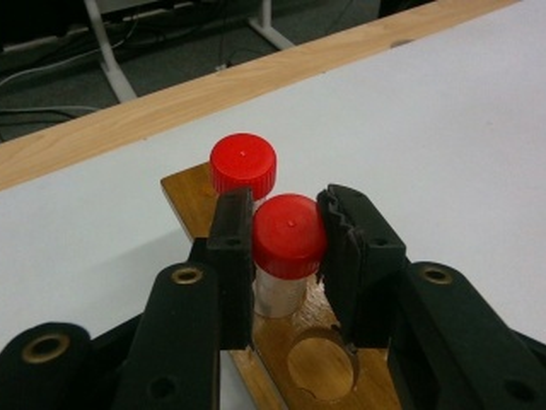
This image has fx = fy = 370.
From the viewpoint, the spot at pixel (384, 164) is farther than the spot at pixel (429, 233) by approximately 44 mm.
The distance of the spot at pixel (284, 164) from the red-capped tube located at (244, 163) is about 205 mm.
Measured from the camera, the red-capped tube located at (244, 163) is 100 mm away.
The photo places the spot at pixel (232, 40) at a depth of 1740 mm.
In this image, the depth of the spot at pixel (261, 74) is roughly 432 mm.
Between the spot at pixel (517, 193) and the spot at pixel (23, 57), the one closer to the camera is the spot at pixel (517, 193).
